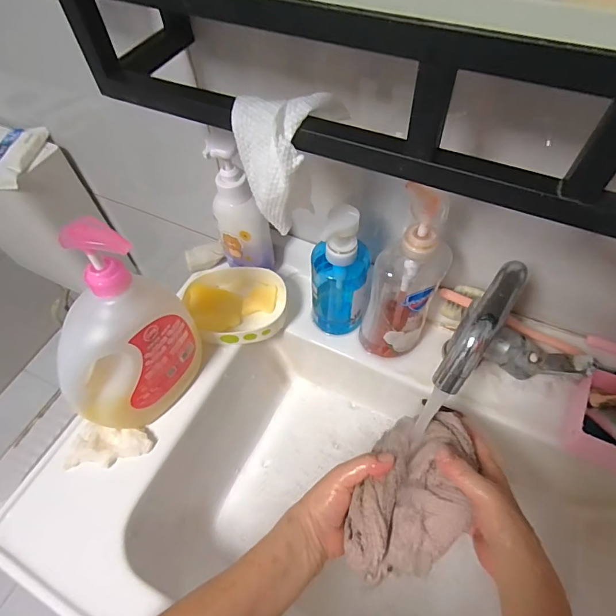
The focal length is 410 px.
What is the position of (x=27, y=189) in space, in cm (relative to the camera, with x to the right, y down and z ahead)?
(-46.9, -19.7, 68.0)

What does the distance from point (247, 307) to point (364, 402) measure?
22.2cm

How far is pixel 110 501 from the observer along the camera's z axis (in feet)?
1.49

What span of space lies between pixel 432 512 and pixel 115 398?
0.33 m

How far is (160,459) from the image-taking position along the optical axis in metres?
0.47

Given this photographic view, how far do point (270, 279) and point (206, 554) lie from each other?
36.4 centimetres

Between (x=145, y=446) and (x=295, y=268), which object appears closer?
(x=145, y=446)

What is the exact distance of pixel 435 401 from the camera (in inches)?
14.14

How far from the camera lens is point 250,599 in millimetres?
329

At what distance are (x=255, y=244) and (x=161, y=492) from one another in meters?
0.32

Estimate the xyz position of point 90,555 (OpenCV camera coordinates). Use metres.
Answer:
(-0.233, 0.265, 0.436)

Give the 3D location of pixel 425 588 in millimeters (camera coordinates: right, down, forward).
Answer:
(139, 333, 482)

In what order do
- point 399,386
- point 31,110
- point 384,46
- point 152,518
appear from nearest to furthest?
point 384,46
point 152,518
point 399,386
point 31,110

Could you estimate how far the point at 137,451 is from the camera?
461 mm

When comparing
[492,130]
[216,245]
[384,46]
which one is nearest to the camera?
[384,46]

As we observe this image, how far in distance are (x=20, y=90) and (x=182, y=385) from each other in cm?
71.5

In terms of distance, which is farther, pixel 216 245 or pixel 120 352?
pixel 216 245

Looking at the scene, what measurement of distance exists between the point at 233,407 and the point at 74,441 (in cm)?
18.9

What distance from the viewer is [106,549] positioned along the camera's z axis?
0.44m

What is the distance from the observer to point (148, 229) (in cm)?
92.5

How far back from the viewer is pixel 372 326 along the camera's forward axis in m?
0.50

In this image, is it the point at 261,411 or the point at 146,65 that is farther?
the point at 261,411

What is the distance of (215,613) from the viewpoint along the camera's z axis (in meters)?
0.31
